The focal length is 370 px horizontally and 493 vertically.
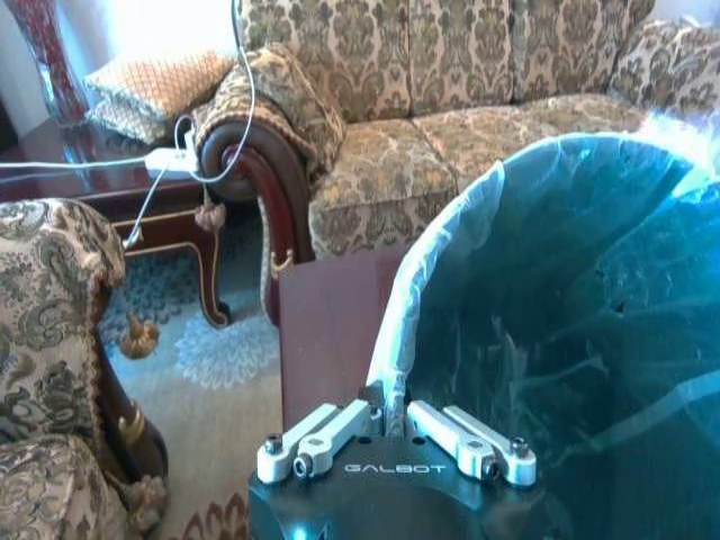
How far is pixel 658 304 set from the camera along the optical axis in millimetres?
273

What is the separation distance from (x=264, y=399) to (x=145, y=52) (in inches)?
45.61

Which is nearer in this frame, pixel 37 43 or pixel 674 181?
pixel 674 181

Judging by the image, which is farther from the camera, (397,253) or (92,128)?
(92,128)

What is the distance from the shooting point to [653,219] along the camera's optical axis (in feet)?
0.85

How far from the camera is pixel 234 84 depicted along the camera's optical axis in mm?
1266

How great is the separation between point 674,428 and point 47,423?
891 mm

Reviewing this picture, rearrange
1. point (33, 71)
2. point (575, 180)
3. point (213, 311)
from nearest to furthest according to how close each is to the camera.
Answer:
point (575, 180) → point (213, 311) → point (33, 71)

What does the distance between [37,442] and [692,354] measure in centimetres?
88.0

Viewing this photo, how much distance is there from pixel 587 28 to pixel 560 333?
1875 mm

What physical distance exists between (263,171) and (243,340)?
532mm

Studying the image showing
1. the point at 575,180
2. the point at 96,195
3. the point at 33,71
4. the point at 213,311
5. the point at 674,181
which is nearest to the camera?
the point at 674,181

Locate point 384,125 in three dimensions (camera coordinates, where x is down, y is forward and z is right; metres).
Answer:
(-0.479, 1.610, 0.088)

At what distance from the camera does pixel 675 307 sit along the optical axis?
0.26m

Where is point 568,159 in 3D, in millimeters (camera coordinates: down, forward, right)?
(-61, 267, 150)

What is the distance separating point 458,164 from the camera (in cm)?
133.0

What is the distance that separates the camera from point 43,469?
576mm

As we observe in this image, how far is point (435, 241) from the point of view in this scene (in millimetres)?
244

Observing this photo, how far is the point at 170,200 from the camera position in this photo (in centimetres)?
124.6

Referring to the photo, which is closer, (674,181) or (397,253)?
(674,181)

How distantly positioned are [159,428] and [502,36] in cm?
186.6

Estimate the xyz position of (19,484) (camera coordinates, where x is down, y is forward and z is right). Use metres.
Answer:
(0.247, 0.558, -0.529)

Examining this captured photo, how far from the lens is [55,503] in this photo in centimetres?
54.3
